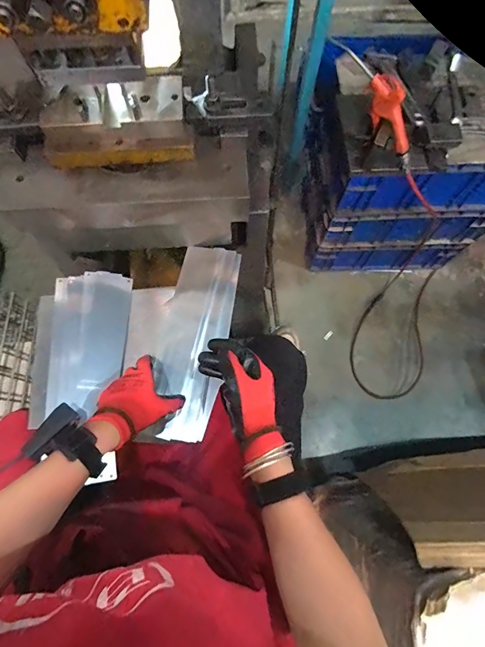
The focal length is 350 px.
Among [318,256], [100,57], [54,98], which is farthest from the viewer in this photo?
[318,256]

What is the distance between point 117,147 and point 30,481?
0.43 meters

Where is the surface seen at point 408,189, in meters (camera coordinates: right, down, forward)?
(0.376, -0.302, 0.798)

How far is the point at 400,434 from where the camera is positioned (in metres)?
1.07

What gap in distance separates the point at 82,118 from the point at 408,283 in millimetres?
1077

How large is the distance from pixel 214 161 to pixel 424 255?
0.85 meters

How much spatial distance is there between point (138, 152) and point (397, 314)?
964 mm

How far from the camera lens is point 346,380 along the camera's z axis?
1.12 metres

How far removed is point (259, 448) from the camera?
379mm

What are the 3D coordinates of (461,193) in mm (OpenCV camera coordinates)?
(506, -300, 816)

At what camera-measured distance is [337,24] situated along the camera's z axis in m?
1.42

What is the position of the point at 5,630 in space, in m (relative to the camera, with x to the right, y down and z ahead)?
(-0.145, 0.187, 0.215)

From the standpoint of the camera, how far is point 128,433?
1.435ft

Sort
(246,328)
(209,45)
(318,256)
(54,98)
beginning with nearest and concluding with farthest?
(54,98), (209,45), (246,328), (318,256)

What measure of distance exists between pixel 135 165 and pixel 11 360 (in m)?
0.55

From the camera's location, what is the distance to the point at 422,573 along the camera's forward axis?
441 millimetres

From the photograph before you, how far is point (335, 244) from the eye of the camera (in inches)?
40.28

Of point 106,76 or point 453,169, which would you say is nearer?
point 106,76

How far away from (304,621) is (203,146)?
0.56 meters

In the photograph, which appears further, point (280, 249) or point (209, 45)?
point (280, 249)

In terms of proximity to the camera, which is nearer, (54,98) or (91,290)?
(54,98)

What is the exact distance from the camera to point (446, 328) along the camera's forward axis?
1127 mm

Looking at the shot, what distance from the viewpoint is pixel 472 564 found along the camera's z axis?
0.43 meters
